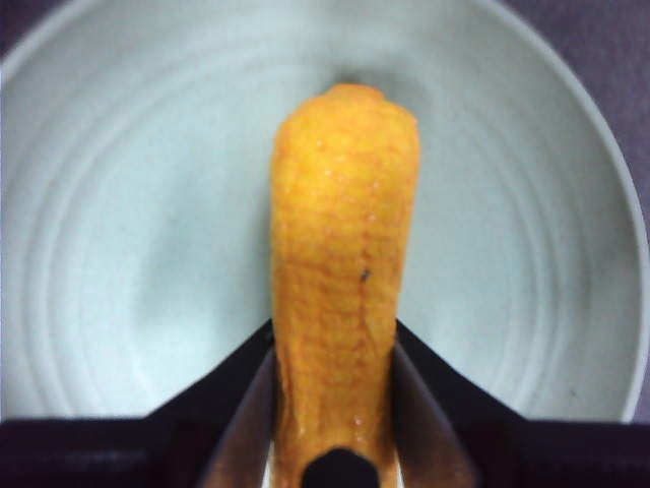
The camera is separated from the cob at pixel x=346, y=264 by 104 mm.
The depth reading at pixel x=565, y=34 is 152 mm.
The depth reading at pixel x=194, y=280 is 145 mm.
